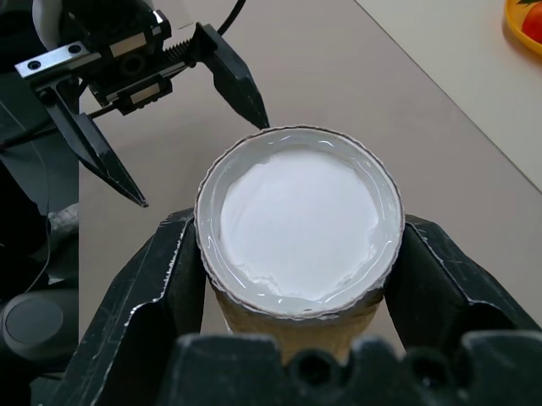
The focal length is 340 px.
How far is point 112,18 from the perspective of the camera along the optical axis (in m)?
0.173

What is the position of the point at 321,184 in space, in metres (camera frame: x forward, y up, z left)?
(0.090, 0.005, -0.014)

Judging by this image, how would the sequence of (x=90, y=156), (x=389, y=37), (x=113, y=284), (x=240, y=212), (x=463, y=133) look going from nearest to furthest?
1. (x=113, y=284)
2. (x=240, y=212)
3. (x=90, y=156)
4. (x=463, y=133)
5. (x=389, y=37)

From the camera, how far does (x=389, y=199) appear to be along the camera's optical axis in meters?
0.084

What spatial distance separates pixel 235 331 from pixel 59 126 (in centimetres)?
13.3

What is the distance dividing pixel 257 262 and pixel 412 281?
0.121ft

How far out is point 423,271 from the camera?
2.89 inches

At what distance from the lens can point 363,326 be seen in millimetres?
87

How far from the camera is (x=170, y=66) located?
0.689 feet

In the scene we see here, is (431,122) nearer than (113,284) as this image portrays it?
No

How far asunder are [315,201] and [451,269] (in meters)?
0.035

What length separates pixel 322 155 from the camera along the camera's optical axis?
0.306 feet

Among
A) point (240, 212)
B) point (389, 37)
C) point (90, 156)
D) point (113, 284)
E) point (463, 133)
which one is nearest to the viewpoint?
point (113, 284)

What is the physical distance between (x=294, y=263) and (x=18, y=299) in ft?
1.442

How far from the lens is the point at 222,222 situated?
86 mm

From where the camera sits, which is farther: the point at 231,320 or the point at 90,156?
the point at 90,156

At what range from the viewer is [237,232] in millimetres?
85

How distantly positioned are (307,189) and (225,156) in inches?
0.96

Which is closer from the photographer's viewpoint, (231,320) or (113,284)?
(113,284)

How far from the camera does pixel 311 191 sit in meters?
0.089

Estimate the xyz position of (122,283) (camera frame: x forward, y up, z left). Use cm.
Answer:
(6.5, -1.6, 2.8)

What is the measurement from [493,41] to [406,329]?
1.450ft

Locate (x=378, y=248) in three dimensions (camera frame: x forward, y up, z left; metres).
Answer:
(0.079, -0.011, -0.026)
